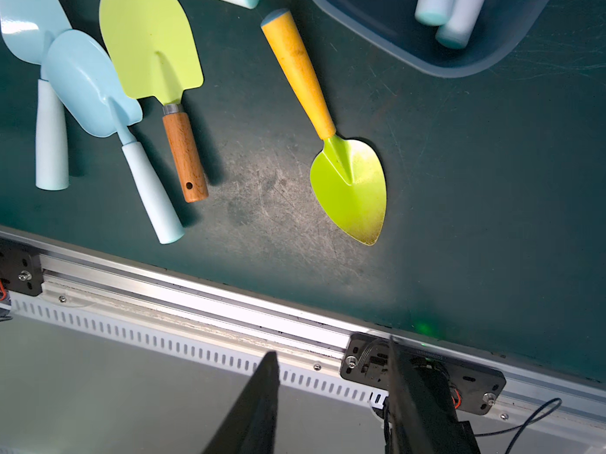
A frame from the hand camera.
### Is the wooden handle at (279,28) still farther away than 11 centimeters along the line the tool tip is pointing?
Yep

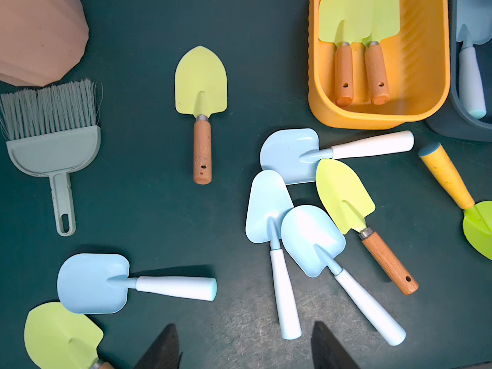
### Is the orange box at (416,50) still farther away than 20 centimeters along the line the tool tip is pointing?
Yep

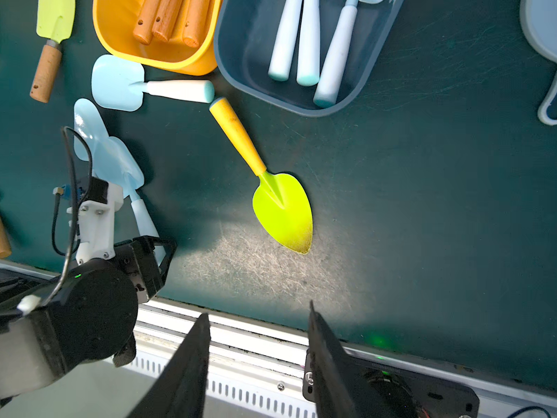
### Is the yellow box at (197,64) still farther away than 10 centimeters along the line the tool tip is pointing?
Yep

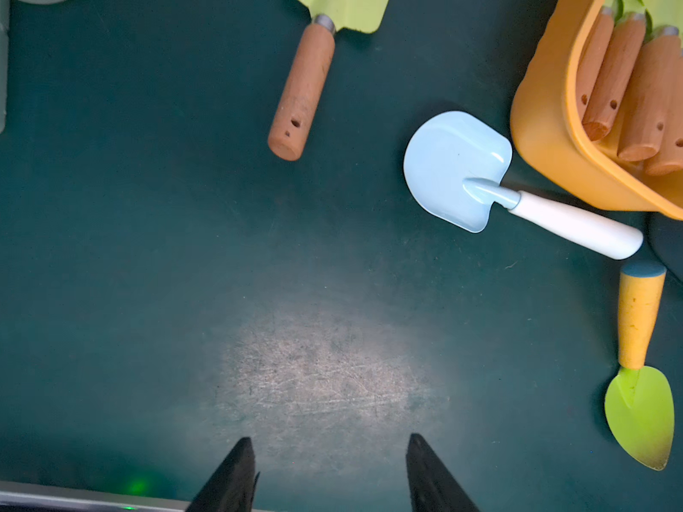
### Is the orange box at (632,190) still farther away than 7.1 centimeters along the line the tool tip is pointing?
Yep

